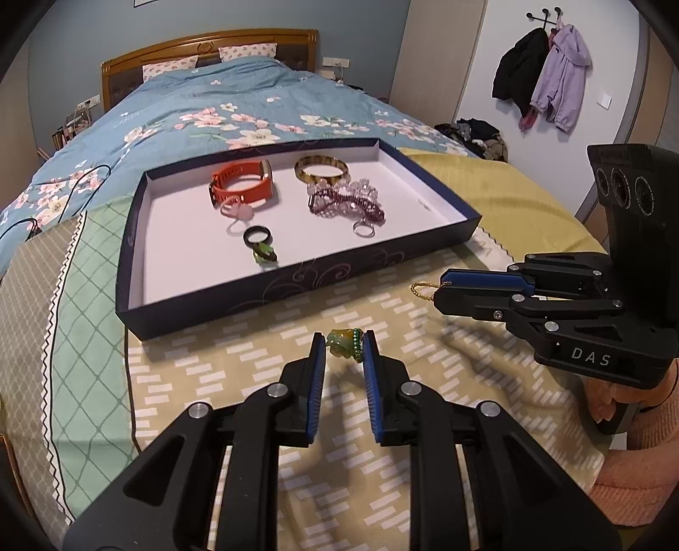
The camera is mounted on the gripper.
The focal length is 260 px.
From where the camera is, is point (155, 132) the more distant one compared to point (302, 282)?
Yep.

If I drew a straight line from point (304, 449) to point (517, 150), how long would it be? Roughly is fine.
Approx. 75 inches.

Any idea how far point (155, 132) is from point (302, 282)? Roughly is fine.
Approx. 25 inches.

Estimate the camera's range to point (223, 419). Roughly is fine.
Approx. 3 inches.

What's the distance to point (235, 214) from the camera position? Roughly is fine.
Approx. 8 inches.

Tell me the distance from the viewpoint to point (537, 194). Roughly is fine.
Approx. 15 inches.

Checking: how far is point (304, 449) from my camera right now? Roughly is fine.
Approx. 4 inches.

